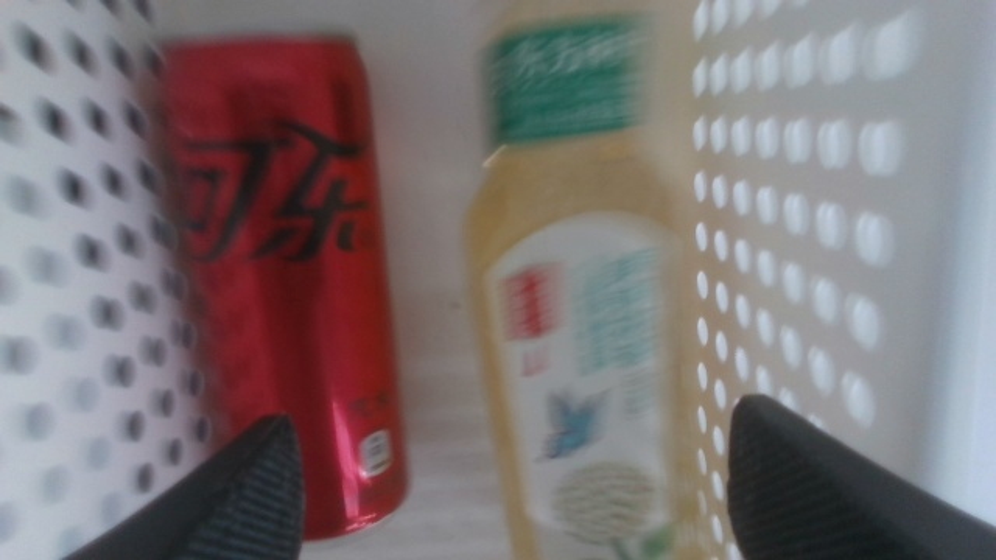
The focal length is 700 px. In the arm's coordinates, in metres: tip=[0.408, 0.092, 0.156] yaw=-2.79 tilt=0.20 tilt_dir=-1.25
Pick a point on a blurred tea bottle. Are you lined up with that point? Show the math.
Blurred tea bottle: at (582, 297)
Going straight down, the gripper lands at: (511, 344)
Offset right in the image ≈ 0.019 m
Offset up in the image ≈ 0.013 m
Image right, in the arm's axes = (cos(yaw), sin(yaw)) = (cos(-2.79), sin(-2.79)) = (-0.939, -0.344)
Image up, in the arm's axes = (-sin(yaw), cos(yaw)) = (0.344, -0.939)
Move = offset right × image right + offset up × image up = 0.019 × (-0.939, -0.344) + 0.013 × (0.344, -0.939) = (-0.013, -0.019) m
New position = tip + move = (0.408, 0.092) + (-0.013, -0.019) = (0.395, 0.073) m
Distance to move = √((-0.013)² + (-0.019)²) = 0.023 m
Lined up (within 0.02 m)? 0.023 ≥ 0.02, so no
